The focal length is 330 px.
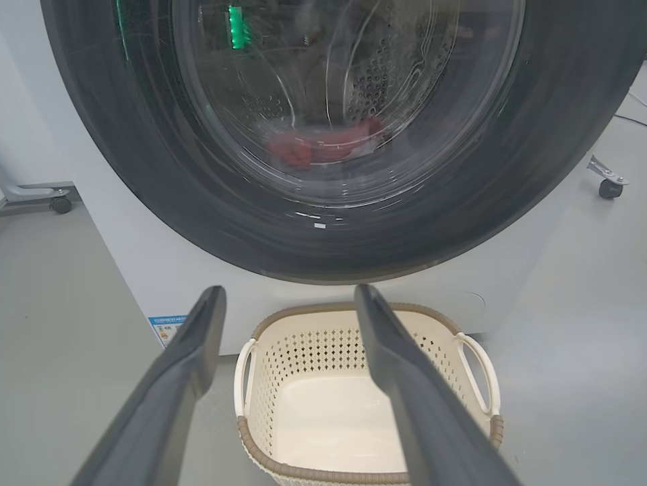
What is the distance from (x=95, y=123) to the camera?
25.9 centimetres

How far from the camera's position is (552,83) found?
0.967 feet

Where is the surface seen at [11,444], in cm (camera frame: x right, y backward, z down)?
(-39.3, -34.8, 25.6)

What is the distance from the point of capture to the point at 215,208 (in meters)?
0.33

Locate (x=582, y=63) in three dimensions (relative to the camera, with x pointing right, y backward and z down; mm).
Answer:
(207, -283, -144)

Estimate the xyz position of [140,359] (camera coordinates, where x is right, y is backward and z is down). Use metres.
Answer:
(-0.285, -0.476, 0.182)

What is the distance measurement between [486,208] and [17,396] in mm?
638

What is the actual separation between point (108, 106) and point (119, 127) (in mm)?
18

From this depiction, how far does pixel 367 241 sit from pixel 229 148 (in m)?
0.18

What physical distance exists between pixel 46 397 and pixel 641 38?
2.425 ft

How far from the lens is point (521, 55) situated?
11.45 inches

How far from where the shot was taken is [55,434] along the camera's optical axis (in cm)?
37.2

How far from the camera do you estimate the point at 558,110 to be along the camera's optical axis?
11.94 inches

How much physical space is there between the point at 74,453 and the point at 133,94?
43.5 centimetres

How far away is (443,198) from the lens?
1.153 feet

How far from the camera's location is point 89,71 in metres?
0.24

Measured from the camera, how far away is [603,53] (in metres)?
0.28

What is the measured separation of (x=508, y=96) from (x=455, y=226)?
12.6 centimetres
